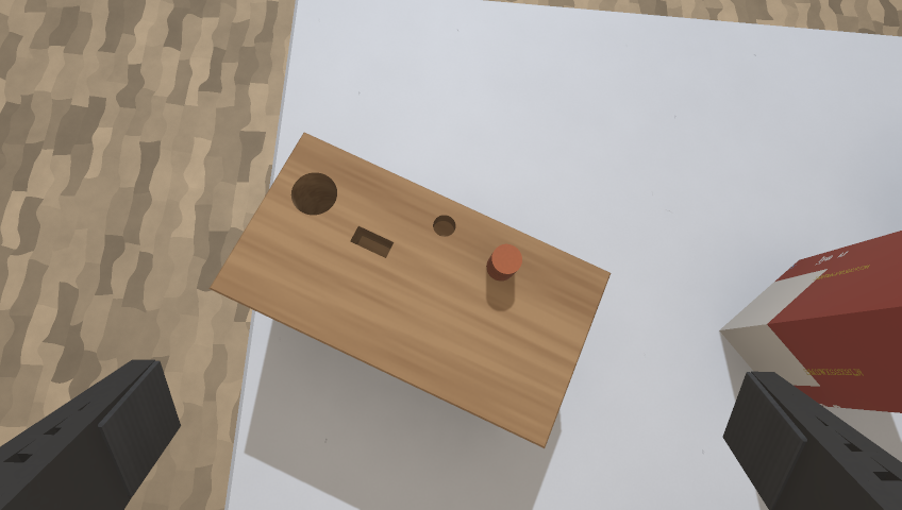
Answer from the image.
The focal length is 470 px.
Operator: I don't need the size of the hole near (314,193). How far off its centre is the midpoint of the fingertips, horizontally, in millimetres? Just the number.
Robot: 68
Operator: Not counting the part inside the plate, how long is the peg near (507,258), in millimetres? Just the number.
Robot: 11
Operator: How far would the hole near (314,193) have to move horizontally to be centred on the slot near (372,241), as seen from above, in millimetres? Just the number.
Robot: 23
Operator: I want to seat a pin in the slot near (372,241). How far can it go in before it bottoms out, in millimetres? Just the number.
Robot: 11
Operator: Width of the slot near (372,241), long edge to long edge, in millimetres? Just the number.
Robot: 5
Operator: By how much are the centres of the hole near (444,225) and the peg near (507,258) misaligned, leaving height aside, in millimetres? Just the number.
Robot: 21
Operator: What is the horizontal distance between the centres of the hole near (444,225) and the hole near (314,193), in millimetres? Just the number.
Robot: 40
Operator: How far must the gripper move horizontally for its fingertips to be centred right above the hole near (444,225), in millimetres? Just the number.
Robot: 48
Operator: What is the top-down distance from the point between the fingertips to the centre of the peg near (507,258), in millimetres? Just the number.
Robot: 39
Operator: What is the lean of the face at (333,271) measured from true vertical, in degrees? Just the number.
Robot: 90
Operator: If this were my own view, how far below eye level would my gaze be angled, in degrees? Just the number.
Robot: 76
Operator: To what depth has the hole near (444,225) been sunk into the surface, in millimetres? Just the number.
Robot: 6
